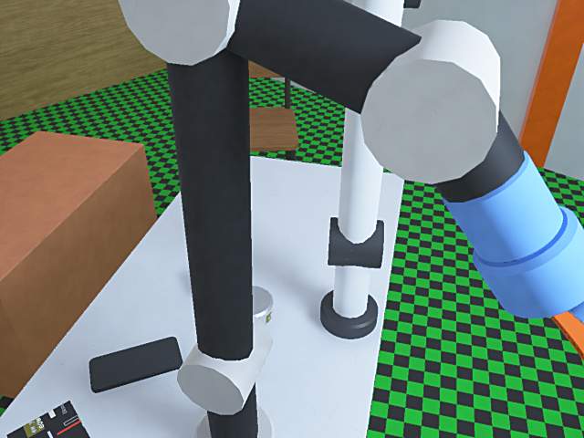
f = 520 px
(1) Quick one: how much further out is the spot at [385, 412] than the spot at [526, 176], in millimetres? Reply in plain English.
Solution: Depth difference is 1338 mm.
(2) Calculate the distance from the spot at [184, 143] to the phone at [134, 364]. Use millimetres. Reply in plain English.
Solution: Just about 553 mm.
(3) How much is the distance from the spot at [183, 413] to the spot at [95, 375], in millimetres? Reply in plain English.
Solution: Looks like 167 mm.
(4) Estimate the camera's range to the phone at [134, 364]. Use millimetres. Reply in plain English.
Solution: 866 mm or so.
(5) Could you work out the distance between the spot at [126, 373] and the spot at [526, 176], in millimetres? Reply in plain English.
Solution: Roughly 711 mm in a straight line.
